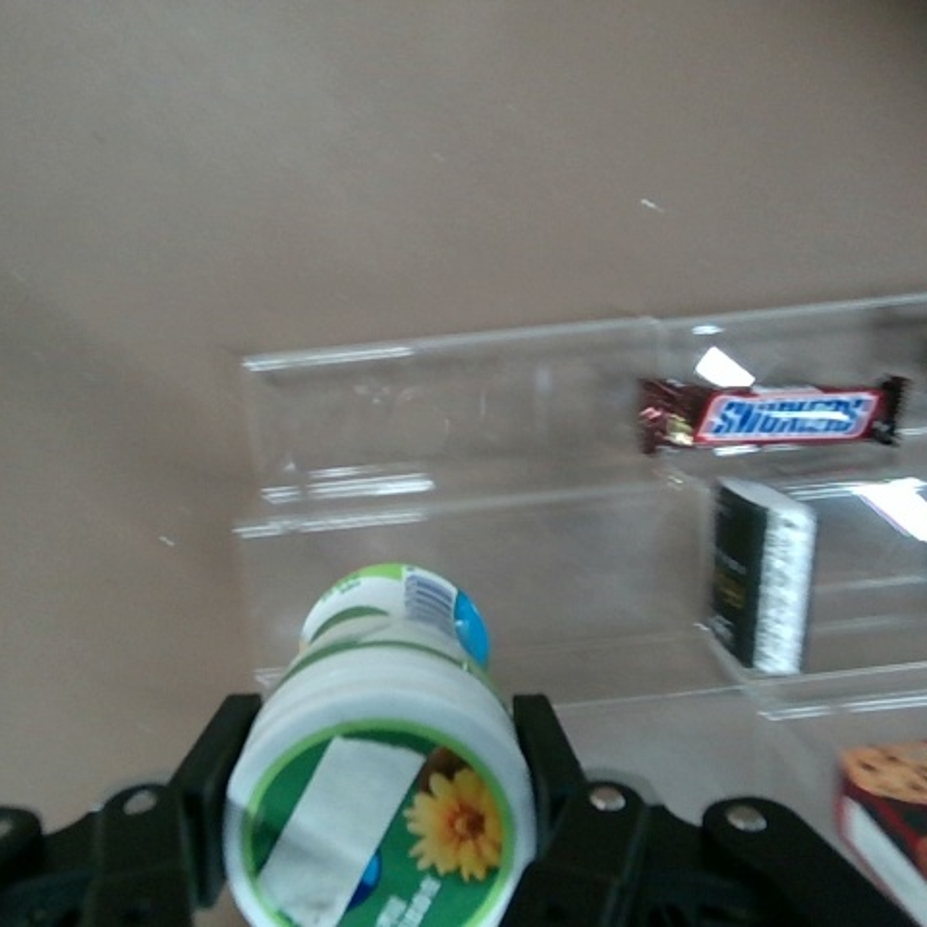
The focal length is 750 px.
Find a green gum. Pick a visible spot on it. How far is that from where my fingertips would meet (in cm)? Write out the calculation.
Where the fingertips would meet: at (390, 720), depth ≈ 15.5 cm
Green gum: at (377, 802), depth ≈ 12.1 cm
Forward = object depth - fingertip depth = 12.1 - 15.5 = -3.4 cm
Right of the fingertips ≈ 0.0 cm
Down from the fingertips ≈ 0.2 cm
Distance = √(forward² + right² + down²) = √((-3.4)² + 0.0² + 0.2²) = 3.4 cm
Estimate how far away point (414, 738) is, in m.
0.120
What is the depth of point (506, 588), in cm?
45.9
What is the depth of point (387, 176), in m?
0.424
